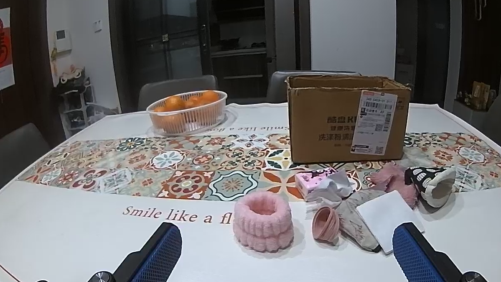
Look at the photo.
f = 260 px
Q1. Which one would leave less free room on a small plate if set down on it, the pink fuzzy cloth seen at 263,217 or the brown cardboard box seen at 323,103?
1. the brown cardboard box
2. the pink fuzzy cloth
A1. 1. the brown cardboard box

Q2. Holding which one near the lens would let the robot see less of the scene, the pink fuzzy cloth seen at 263,217 or the brown cardboard box seen at 323,103?
1. the brown cardboard box
2. the pink fuzzy cloth
A2. 1. the brown cardboard box

